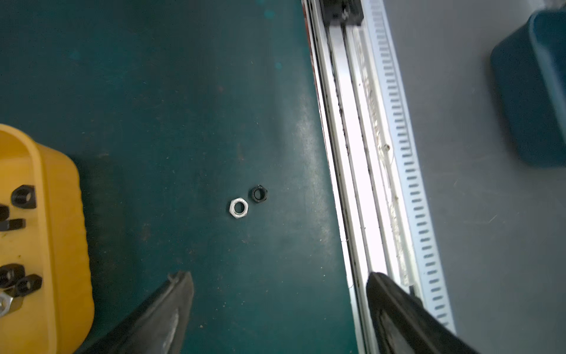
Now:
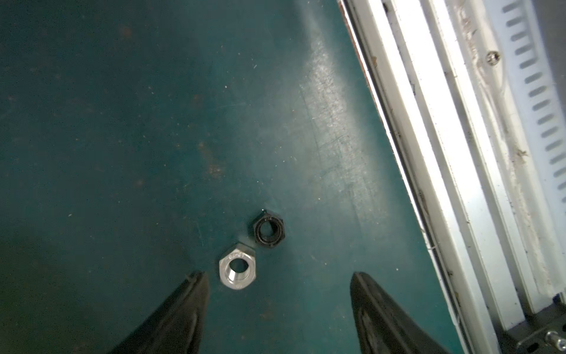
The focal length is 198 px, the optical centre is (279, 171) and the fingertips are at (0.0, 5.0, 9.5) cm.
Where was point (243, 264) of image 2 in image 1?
[242, 206]
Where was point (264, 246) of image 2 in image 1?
[254, 202]
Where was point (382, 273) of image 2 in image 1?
[312, 238]
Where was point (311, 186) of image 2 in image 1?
[285, 181]
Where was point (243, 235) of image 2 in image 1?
[245, 195]
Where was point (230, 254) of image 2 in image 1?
[238, 198]
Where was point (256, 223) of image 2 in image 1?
[253, 190]
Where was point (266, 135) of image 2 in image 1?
[270, 150]
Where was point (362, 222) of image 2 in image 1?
[307, 208]
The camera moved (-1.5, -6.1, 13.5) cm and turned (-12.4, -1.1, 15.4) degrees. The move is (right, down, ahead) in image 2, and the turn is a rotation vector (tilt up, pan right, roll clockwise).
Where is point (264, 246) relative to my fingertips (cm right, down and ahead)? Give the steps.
Match in image 1: (254, 202)
Lens distortion: small
With the camera's turn undone = (254, 202) rotated by (12.4, 1.1, -15.4) degrees = (261, 164)
Parallax in y = 164 − 246 = -82 px
Pixels from centre = 164 − 171 = -7 px
Depth = (focal length × move down − pixels from centre × move ahead) / parallax = (198 × (-6.1) − (-7) × 13.5) / (-82) = (-1207.8 − (-94.5)) / (-82) = -1113.3 / (-82) = 13.6 cm
Right of the camera ≈ -1.1 cm
Down from the camera ≈ 4.8 cm
From the fingertips = (right, down, depth) − fingertips = (-1.1, 4.8, 13.6) − (0.0, 5.0, 9.5) = (-1.1, -0.2, 4.1) cm
Between the fingers? no
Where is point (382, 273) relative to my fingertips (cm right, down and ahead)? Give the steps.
Match in image 1: (312, 238)
Lens distortion: small
With the camera's turn undone = (312, 238) rotated by (12.4, 1.1, -15.4) degrees = (325, 182)
Parallax in y = 182 − 273 = -91 px
Pixels from centre = 182 − 171 = 11 px
Depth = (focal length × move down − pixels from centre × move ahead) / parallax = (198 × (-6.1) − 11 × 13.5) / (-91) = (-1207.8 − 148.5) / (-91) = -1356.3 / (-91) = 14.9 cm
Right of the camera ≈ 7.7 cm
Down from the camera ≈ 7.2 cm
From the fingertips = (right, down, depth) − fingertips = (7.7, 7.2, 14.9) − (0.0, 5.0, 9.5) = (7.7, 2.2, 5.4) cm
Between the fingers? no
